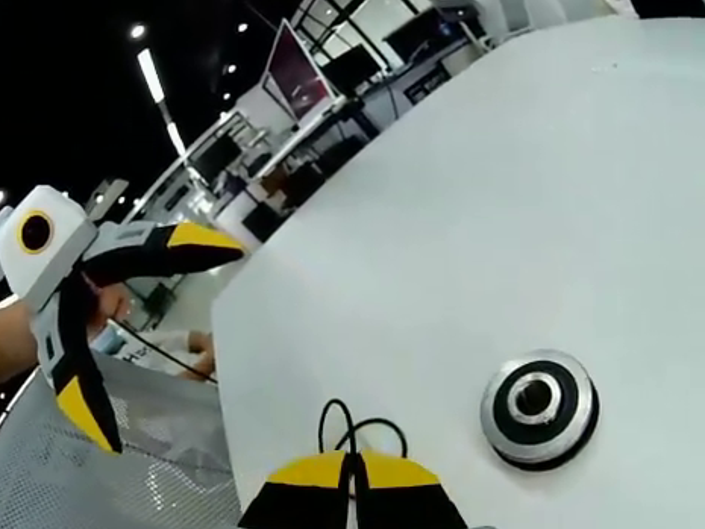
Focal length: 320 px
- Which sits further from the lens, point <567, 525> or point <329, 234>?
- Point <329, 234>.
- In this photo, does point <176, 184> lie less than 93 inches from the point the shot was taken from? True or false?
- False.
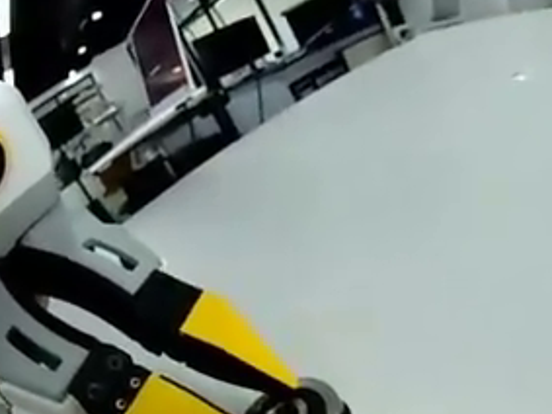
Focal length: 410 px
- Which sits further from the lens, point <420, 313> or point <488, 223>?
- Point <488, 223>.
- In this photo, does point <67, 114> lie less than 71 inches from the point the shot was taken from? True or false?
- False.
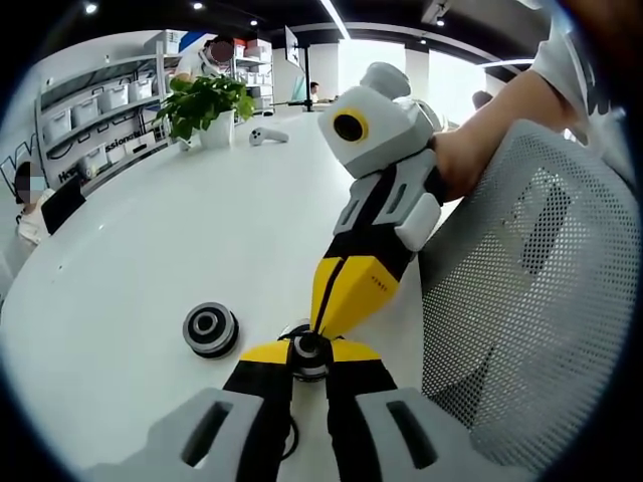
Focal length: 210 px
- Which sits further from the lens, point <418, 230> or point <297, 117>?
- Point <297, 117>.
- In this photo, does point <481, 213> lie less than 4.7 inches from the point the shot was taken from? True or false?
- False.
